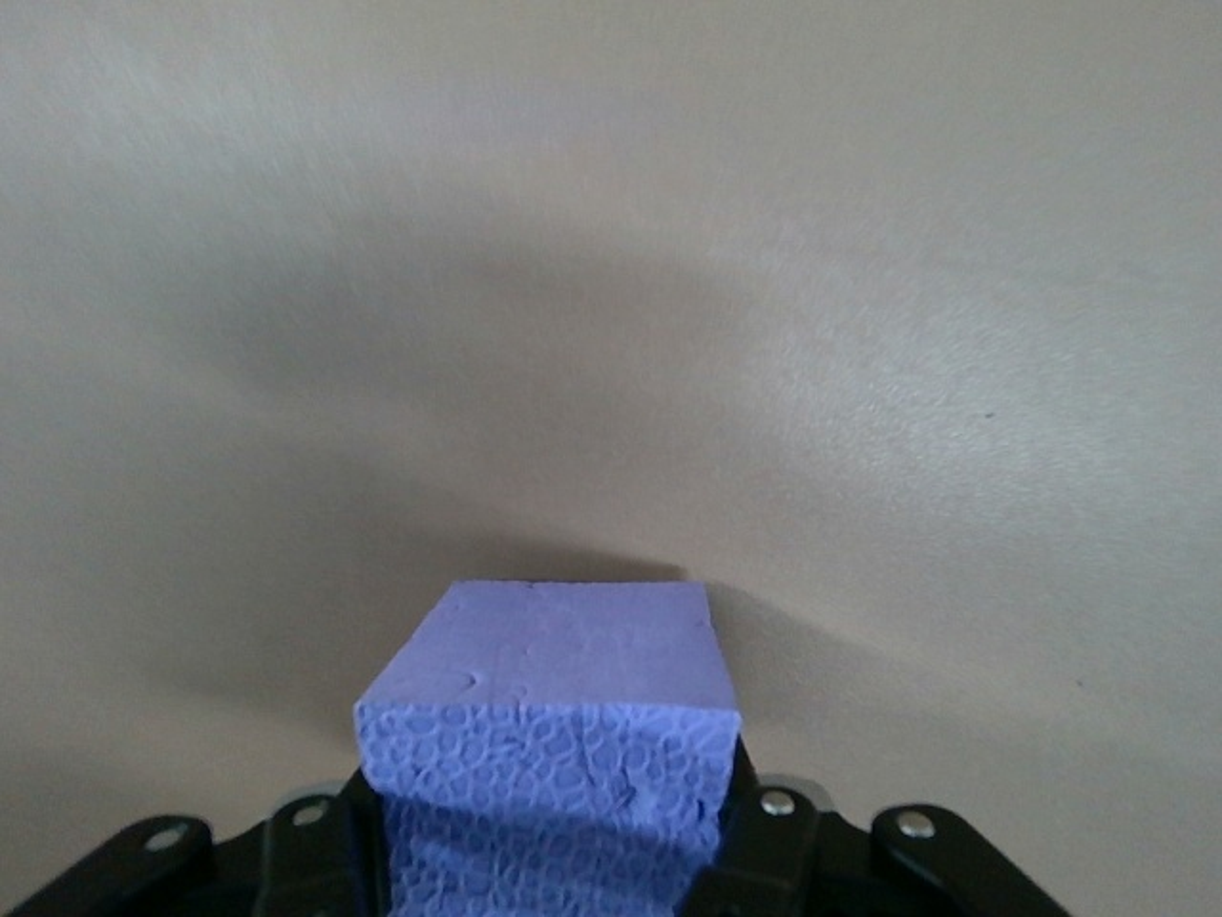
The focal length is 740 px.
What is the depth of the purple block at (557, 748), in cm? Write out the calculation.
Real size ≈ 5.8 cm
Opposite edges: (359, 747), (731, 750)
Apparent size = √((731 − 359)² + (750 − 747)²) = 372 px
Depth = focal length × real size ÷ apparent size = 740 × 5.8 ÷ 372 = 11.5 cm
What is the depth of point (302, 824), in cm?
10.9
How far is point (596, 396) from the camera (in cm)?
17.3
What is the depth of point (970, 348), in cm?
16.5
